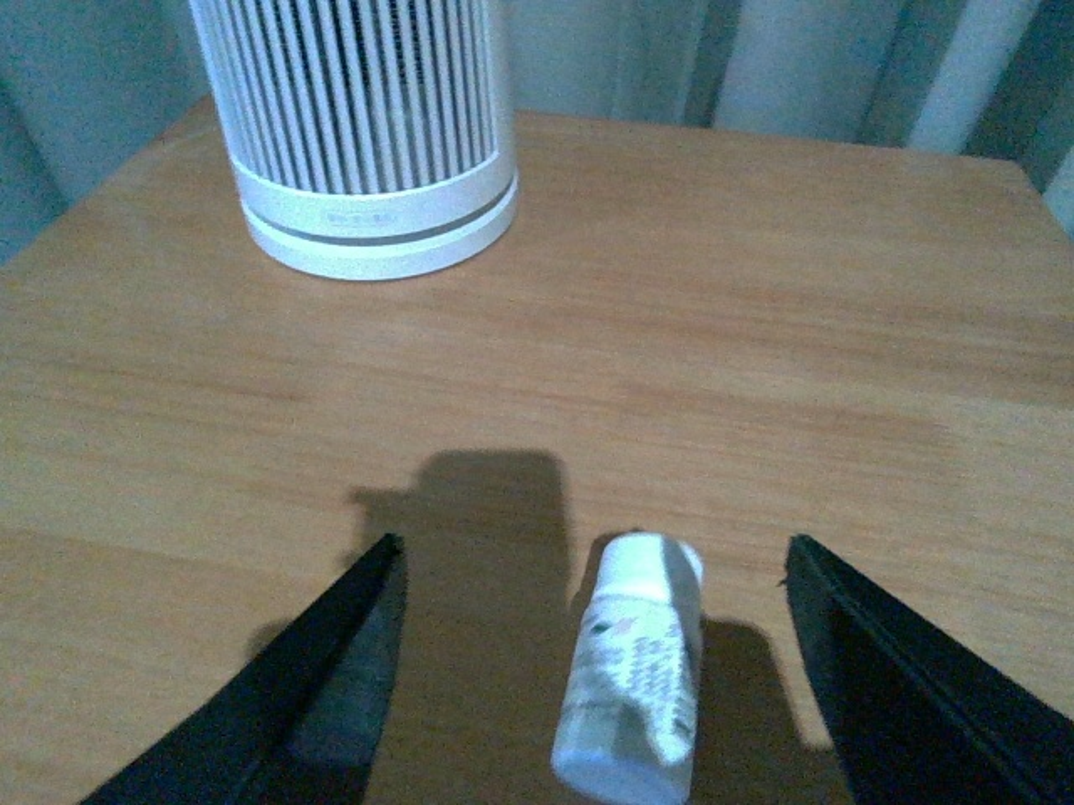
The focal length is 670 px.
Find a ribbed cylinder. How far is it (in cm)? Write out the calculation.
Location: (361, 136)
Edge pixels: (224, 140), (514, 140)
Size in the image = 514 - 224 = 290 px
Physical size ~ 11.3 cm
Distance from the camera = focal length * physical size / size in the image = 670 * 11.3 / 290 = 26.1 cm
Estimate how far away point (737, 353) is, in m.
0.24
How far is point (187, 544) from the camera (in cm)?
18.5
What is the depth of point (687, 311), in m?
0.26
